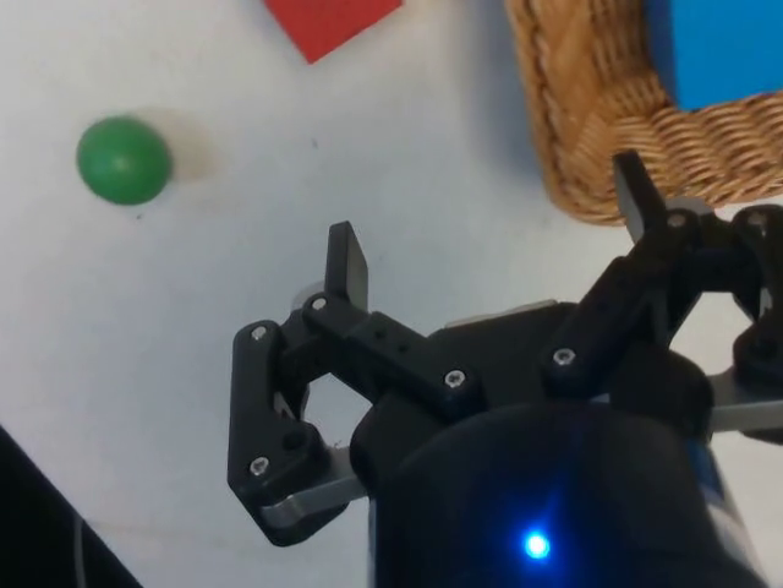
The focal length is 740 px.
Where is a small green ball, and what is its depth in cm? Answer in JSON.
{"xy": [125, 158], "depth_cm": 36.1}
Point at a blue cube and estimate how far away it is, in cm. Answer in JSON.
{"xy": [722, 50], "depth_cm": 28.4}
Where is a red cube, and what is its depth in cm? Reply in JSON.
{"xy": [330, 21], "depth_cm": 30.1}
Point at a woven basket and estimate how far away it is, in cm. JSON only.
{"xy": [575, 135], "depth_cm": 33.4}
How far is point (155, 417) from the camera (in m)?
0.538
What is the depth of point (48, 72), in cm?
37.3
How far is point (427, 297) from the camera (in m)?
0.458
